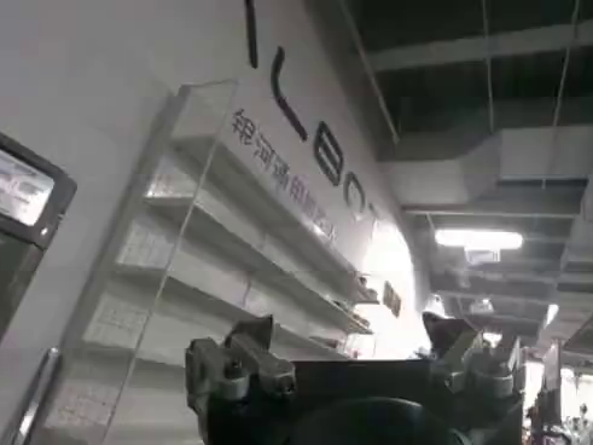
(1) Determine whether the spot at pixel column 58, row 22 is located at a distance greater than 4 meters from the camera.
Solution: No
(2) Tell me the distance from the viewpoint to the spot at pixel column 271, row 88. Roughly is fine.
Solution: 3.1 meters
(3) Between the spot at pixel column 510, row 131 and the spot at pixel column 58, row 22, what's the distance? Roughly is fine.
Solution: 4.7 meters
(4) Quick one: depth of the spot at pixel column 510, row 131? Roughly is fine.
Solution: 4.7 meters
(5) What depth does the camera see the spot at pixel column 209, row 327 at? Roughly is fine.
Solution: 2.5 meters
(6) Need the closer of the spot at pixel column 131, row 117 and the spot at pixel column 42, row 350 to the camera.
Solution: The spot at pixel column 42, row 350
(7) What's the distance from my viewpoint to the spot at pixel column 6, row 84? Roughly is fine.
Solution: 1.6 meters
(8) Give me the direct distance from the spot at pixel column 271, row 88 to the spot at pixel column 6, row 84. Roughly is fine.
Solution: 1.8 meters
